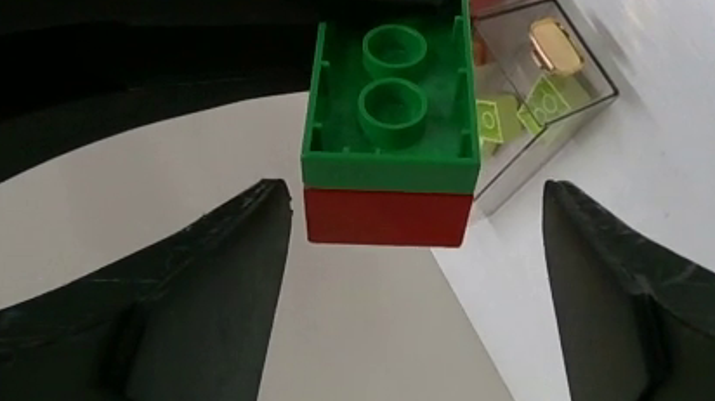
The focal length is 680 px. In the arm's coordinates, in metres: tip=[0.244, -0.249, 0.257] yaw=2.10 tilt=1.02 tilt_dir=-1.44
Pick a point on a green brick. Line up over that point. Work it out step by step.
Green brick: at (391, 125)
Going straight down, the gripper lands at: (410, 196)
Gap right in the image ≈ 0.013 m, after correcting for the viewing angle (in raw pixels, the point is left of the landing spot)
Gap up in the image ≈ 0.028 m
Image right, in the arm's axes = (cos(yaw), sin(yaw)) = (cos(2.10), sin(2.10)) = (-0.505, 0.863)
Image up, in the arm's axes = (-sin(yaw), cos(yaw)) = (-0.863, -0.505)
Move = gap right × image right + gap up × image up = 0.013 × (-0.505, 0.863) + 0.028 × (-0.863, -0.505) = (-0.031, -0.003) m
Goal = tip + move = (0.244, -0.249) + (-0.031, -0.003) = (0.213, -0.252) m
Length of the move = √((-0.031)² + (-0.003)²) = 0.031 m
Already lined up (within 0.02 m)? 0.031 ≥ 0.02, so no
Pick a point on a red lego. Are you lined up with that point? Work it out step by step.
Red lego: at (353, 217)
Going straight down, the gripper lands at: (410, 196)
Gap right in the image ≈ 0.010 m, after correcting for the viewing angle (in raw pixels, the point is left of the landing spot)
Gap up in the image ≈ 0.008 m, after correcting for the viewing angle (in raw pixels, the point is below the landing spot)
Image right, in the arm's axes = (cos(yaw), sin(yaw)) = (cos(2.10), sin(2.10)) = (-0.505, 0.863)
Image up, in the arm's axes = (-sin(yaw), cos(yaw)) = (-0.863, -0.505)
Move = gap right × image right + gap up × image up = 0.010 × (-0.505, 0.863) + 0.008 × (-0.863, -0.505) = (-0.012, 0.005) m
Goal = tip + move = (0.244, -0.249) + (-0.012, 0.005) = (0.232, -0.244) m
Length of the move = √((-0.012)² + 0.005²) = 0.013 m
Lined up (within 0.02 m)? 0.013 < 0.02, so yes
